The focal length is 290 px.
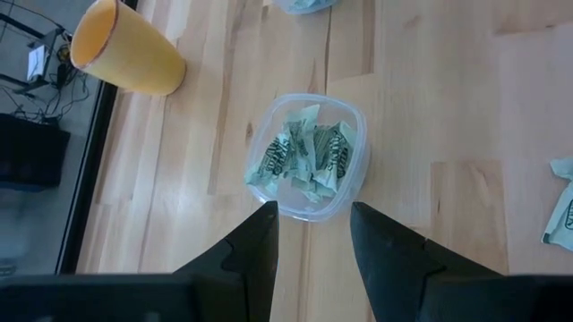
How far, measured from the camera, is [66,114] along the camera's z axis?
2.461 metres

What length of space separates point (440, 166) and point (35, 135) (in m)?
2.764

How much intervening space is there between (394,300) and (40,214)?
3019 millimetres

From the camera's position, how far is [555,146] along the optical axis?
180mm

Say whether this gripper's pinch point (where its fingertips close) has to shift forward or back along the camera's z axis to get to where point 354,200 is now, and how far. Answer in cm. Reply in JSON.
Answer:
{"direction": "forward", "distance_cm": 12.4}

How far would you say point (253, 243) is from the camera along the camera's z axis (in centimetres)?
7.2

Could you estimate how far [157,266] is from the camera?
32.5cm

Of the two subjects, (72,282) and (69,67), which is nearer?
(72,282)

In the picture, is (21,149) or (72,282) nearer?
(72,282)

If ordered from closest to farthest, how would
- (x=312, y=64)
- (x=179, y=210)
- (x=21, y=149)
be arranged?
1. (x=312, y=64)
2. (x=179, y=210)
3. (x=21, y=149)

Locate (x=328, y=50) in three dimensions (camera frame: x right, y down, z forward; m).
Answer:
(0.038, -0.109, 0.279)

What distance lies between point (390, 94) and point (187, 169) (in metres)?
0.233

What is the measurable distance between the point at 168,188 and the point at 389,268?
0.319m

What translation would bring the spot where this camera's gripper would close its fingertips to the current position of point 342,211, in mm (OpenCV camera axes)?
(33, 20, 127)

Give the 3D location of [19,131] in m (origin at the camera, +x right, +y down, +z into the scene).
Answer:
(-1.914, -0.226, 2.035)

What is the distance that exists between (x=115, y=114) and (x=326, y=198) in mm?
380

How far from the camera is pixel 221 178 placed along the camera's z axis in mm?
308

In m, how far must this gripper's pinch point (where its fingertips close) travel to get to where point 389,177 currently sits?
0.134

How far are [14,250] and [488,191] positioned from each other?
3.301 metres

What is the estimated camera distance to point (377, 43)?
0.256 metres

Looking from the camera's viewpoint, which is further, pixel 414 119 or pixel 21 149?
pixel 21 149

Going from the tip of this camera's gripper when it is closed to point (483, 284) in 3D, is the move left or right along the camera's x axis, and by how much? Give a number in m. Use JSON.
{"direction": "right", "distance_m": 0.019}

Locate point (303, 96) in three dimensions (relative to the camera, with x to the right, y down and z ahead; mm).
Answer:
(13, -65, 277)

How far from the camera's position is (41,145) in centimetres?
214.8

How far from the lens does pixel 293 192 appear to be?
0.210 meters

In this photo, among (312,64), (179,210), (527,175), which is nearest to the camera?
(527,175)

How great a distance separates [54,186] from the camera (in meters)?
2.223
